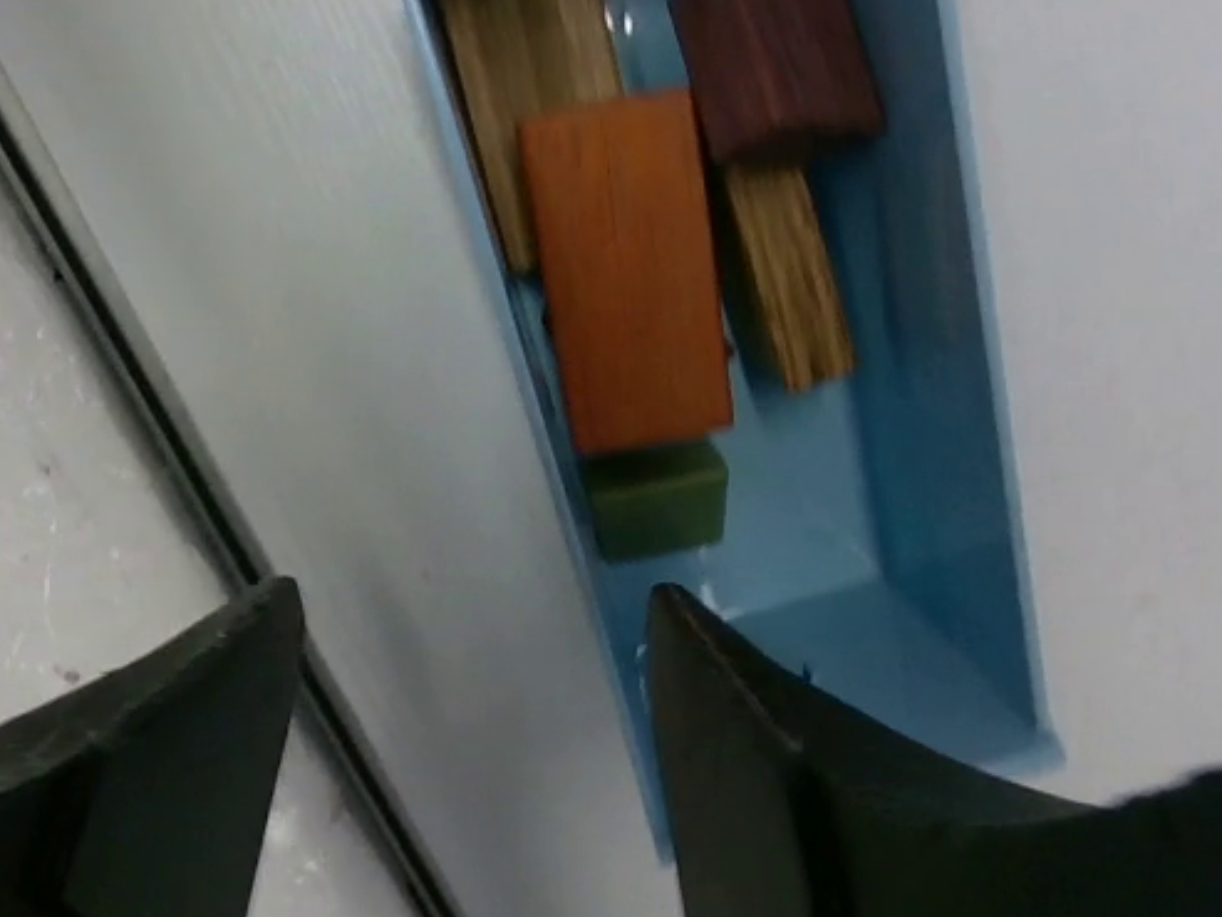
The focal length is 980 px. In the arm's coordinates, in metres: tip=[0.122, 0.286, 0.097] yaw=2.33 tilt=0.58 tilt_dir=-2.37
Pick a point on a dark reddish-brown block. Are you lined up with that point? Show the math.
Dark reddish-brown block: at (769, 38)
Going straight down, the gripper lands at: (487, 458)
Gap right in the picture: about 0.047 m
Gap up in the picture: about 0.084 m
Picture right, in the arm's axes = (cos(yaw), sin(yaw)) = (cos(2.33), sin(2.33)) = (-0.688, 0.725)
Picture up, in the arm's axes = (-sin(yaw), cos(yaw)) = (-0.725, -0.688)
Move = gap right * picture right + gap up * picture up = 0.047 * (-0.688, 0.725) + 0.084 * (-0.725, -0.688) = (-0.093, -0.024) m
New position = tip + move = (0.122, 0.286) + (-0.093, -0.024) = (0.029, 0.262) m
Length of the move = sqrt((-0.093)^2 + (-0.024)^2) = 0.096 m
Lined up (within 0.02 m)? 0.096 >= 0.02, so no
